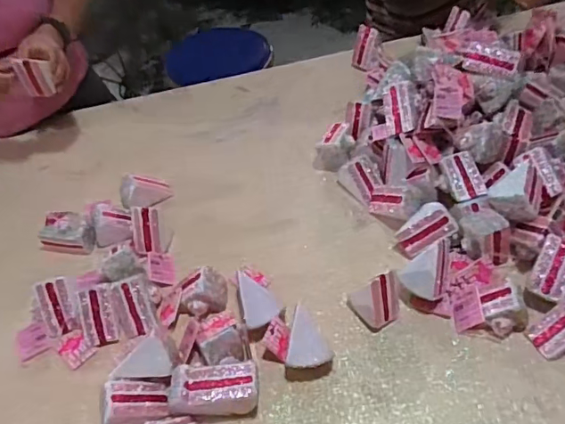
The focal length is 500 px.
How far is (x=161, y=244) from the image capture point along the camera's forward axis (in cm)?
85.7

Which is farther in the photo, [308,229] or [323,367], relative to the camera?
[308,229]

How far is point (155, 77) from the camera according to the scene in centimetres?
229.3

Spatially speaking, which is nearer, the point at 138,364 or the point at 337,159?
the point at 138,364

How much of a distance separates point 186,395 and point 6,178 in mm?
652

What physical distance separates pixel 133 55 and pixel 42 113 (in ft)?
4.179

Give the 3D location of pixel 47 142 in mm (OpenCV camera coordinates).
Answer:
(-504, -150, 1080)

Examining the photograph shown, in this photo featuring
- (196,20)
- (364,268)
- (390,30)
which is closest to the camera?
(364,268)

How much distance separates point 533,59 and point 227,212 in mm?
683

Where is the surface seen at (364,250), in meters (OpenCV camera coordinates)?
(0.136, 0.064, 0.834)

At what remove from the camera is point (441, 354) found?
0.698m

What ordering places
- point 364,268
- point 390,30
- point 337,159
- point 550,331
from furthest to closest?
point 390,30 > point 337,159 > point 364,268 > point 550,331

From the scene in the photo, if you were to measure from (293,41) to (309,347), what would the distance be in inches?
79.68

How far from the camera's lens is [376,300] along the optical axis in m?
0.701

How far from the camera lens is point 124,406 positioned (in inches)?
25.06

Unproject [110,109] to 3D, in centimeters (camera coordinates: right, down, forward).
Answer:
(-39.0, -23.3, 113.9)

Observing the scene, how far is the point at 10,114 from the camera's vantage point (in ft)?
3.436

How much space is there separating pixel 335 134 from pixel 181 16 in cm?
162.5

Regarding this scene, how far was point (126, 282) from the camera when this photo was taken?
75.5cm

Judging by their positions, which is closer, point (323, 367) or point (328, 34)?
point (323, 367)

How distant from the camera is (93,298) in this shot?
0.754m

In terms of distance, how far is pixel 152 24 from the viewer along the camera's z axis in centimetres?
220.6

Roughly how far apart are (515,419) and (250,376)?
34.1cm
